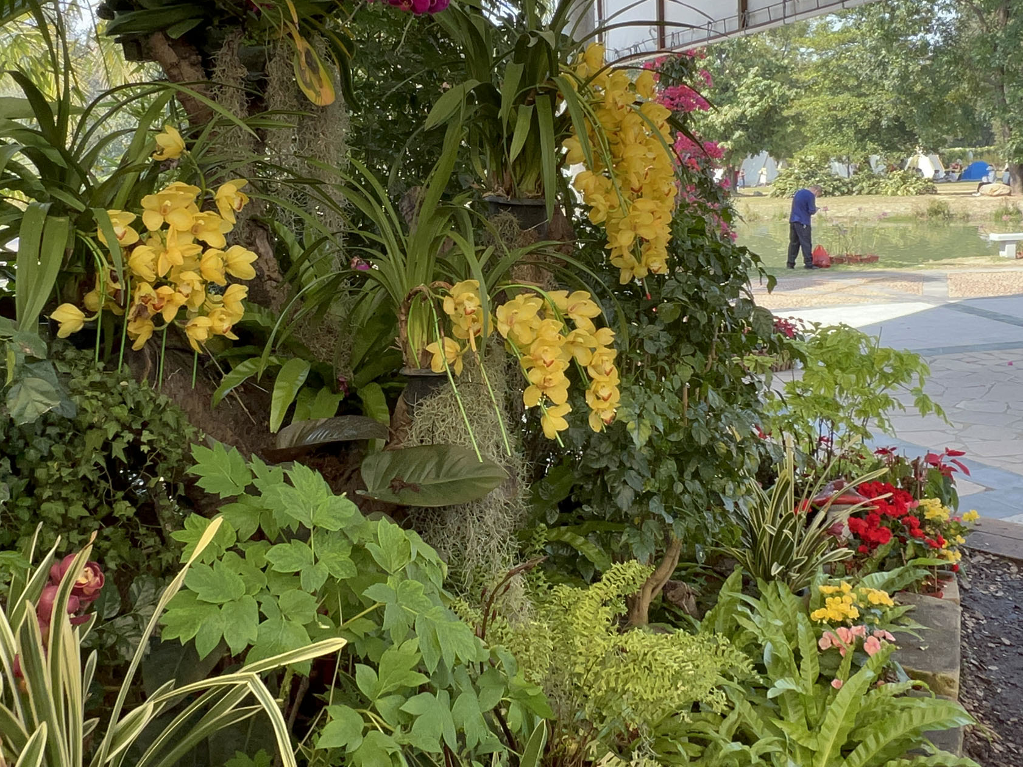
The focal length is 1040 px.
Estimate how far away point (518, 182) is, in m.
2.476
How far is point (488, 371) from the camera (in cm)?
226.9
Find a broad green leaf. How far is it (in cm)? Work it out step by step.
Location: (430, 476)
Opposite edges: (361, 476), (506, 476)
Size in the image = 506 − 361 = 145 px
Actual size ≈ 30.0 cm
Depth = focal length × actual size ÷ size in the image = 1040 × 30.0 ÷ 145 = 215.2 cm
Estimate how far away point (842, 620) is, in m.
2.733
